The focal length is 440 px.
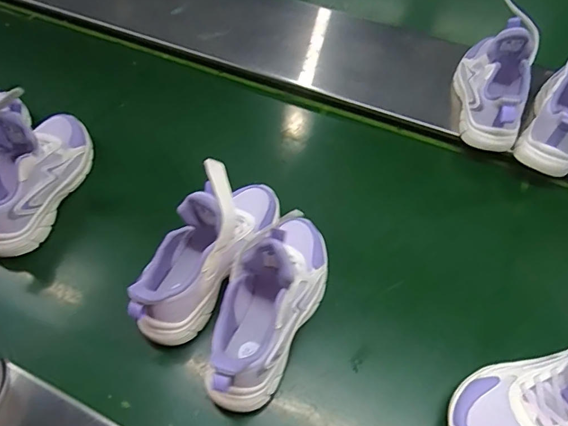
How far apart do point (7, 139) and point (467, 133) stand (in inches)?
25.19

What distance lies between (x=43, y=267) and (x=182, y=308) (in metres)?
0.263

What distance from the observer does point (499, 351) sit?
506 millimetres

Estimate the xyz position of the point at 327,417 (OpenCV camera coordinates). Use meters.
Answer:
(0.048, 0.222, 0.477)

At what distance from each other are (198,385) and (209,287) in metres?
0.109

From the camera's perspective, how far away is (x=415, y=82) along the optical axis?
78.1 cm

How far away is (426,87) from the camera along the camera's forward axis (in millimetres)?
780

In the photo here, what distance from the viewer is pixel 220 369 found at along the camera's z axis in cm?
40.7

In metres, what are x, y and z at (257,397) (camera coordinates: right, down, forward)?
(-0.028, 0.193, 0.459)

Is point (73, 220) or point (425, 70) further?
point (425, 70)

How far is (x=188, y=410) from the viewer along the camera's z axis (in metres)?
0.483

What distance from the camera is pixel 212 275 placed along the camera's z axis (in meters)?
0.504

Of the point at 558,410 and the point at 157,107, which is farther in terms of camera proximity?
the point at 157,107

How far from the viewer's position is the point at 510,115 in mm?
589

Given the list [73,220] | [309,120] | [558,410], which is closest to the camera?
[558,410]

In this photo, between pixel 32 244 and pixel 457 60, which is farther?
pixel 457 60

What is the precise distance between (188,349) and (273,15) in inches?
25.73

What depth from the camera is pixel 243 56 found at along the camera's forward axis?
85.2cm

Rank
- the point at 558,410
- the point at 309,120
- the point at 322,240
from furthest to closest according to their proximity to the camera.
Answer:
1. the point at 309,120
2. the point at 322,240
3. the point at 558,410

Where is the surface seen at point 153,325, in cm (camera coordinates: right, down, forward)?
(-14.5, 12.6, 49.0)

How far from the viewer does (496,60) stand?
2.153 feet

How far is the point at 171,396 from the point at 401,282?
313 millimetres

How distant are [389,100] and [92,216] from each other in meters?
0.539
